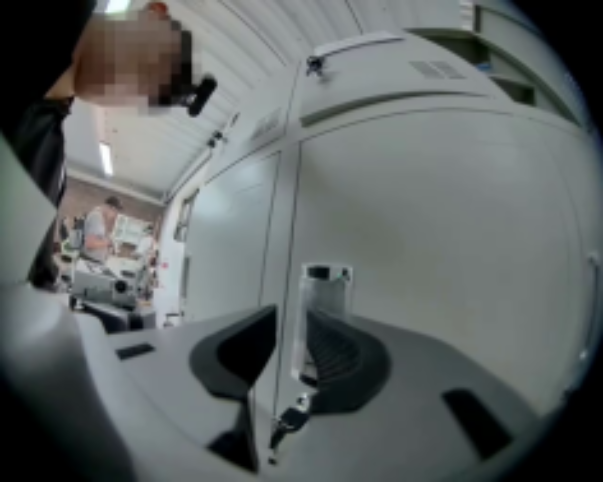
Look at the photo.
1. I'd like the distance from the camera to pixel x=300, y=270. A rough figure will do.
13 centimeters.
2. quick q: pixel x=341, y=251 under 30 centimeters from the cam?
Yes.
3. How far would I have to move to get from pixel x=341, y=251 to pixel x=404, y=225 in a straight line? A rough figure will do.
5 centimeters.
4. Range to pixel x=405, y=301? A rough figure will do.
8 centimeters.
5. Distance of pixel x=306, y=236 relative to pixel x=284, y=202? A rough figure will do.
5 centimeters.
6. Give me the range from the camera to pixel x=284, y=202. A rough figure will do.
15 centimeters.
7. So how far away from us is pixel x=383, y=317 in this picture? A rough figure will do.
8 centimeters.
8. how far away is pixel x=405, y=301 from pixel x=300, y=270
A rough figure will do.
9 centimeters.
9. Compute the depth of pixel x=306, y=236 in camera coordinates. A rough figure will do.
13 centimeters.
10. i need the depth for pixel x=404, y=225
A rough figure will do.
9 centimeters.
